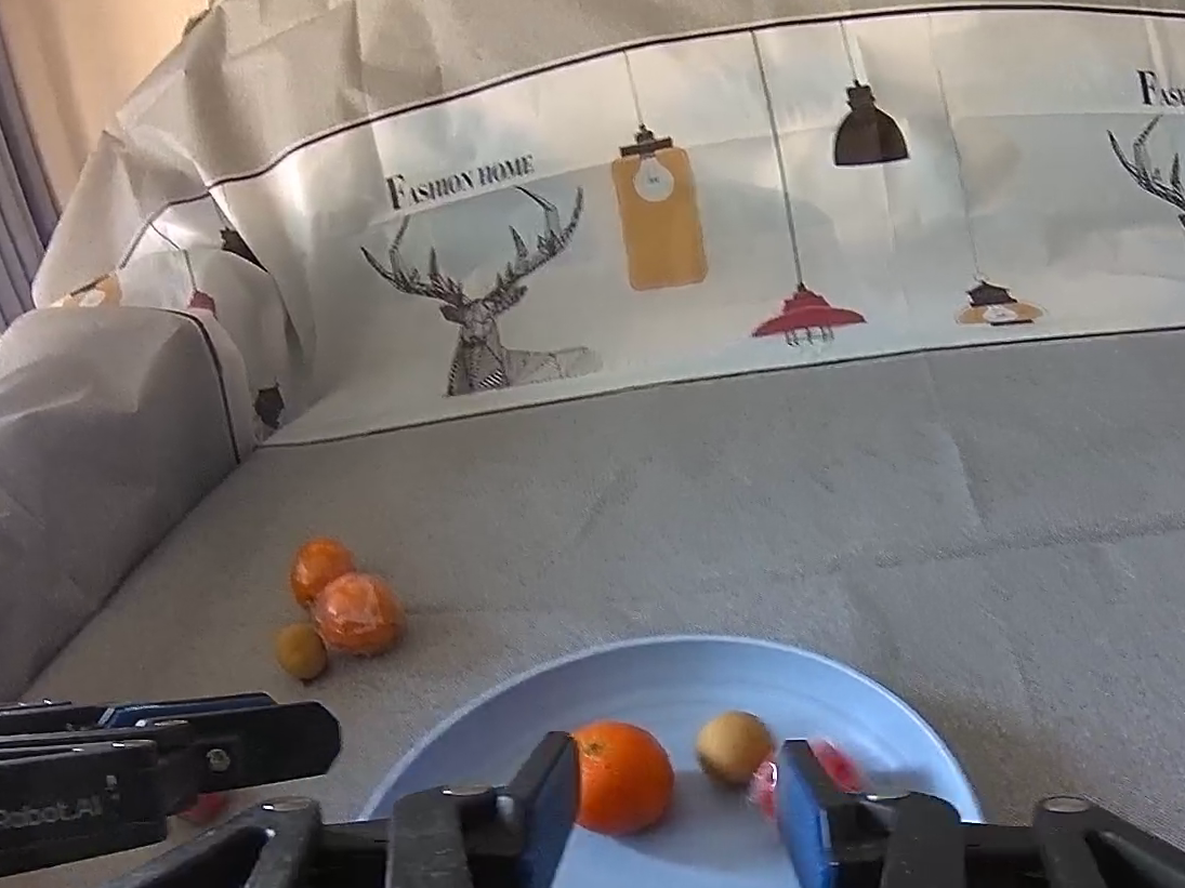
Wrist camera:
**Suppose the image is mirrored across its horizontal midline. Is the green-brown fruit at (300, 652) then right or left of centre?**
left

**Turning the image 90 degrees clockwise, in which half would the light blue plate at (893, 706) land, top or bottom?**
bottom

